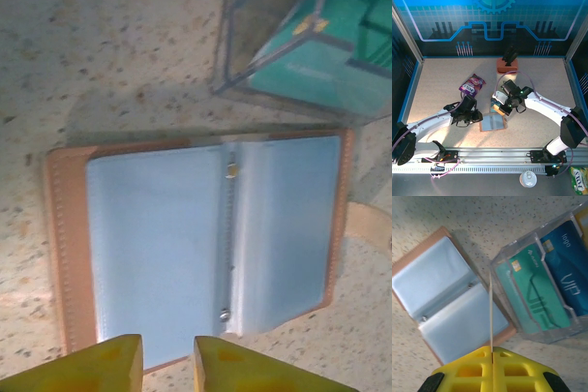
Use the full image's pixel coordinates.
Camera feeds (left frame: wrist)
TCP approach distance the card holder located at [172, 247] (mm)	63
